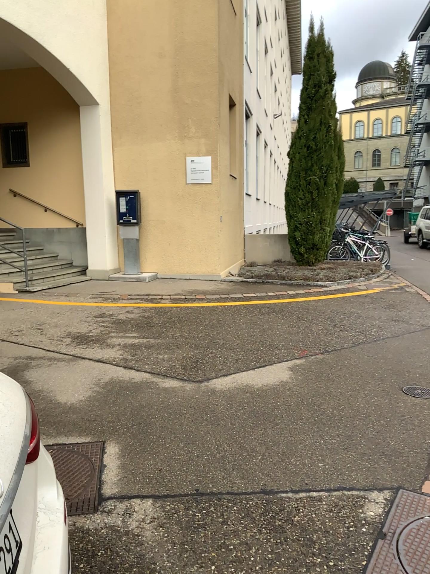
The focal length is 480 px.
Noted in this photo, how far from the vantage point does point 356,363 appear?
4.71 meters

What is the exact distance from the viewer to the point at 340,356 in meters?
4.94

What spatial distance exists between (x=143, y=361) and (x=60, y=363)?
81cm

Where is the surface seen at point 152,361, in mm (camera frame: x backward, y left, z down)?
(-4832, 626, 813)

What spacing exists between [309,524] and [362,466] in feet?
2.24

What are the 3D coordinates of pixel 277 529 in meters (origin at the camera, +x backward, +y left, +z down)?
(-2.29, -0.31, 1.19)

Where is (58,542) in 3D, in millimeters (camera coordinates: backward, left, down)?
(-1588, 519, 872)

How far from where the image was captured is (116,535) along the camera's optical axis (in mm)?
2229

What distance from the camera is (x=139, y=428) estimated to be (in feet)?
10.8

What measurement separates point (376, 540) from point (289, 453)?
82 centimetres

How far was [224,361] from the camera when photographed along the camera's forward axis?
4906 millimetres

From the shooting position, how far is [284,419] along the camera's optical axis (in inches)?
136

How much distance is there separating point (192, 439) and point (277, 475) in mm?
654

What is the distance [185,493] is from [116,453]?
601 millimetres

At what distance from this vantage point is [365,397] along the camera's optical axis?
12.7 feet

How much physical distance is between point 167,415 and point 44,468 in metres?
1.81

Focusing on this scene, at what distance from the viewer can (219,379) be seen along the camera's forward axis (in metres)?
4.34

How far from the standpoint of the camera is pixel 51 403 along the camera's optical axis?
361cm
